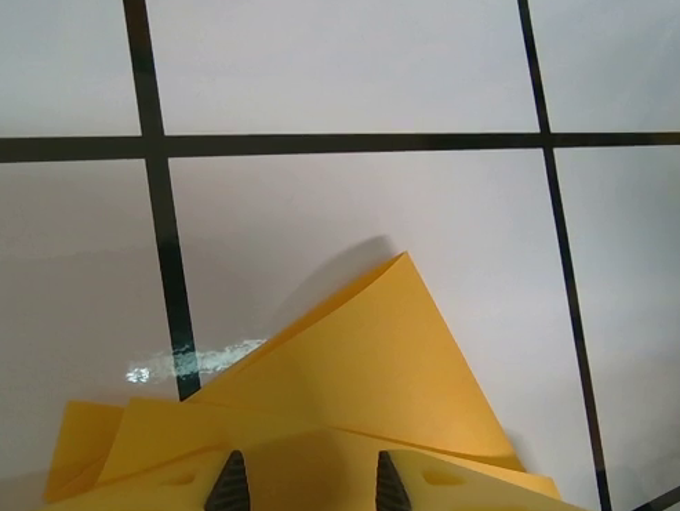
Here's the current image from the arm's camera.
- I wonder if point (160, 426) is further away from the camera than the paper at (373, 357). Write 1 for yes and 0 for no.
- 0
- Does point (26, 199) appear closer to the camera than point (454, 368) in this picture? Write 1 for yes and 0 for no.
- 1
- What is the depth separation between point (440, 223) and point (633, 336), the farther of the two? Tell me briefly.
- Relative to point (440, 223), point (633, 336) is further back by 2.9 centimetres.
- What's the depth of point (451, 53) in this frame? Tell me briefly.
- Measured from the camera, point (451, 53) is 13.2 centimetres away.
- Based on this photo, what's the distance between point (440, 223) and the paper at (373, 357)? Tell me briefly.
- As the crow flies, point (440, 223) to the paper at (373, 357) is 3.5 centimetres.
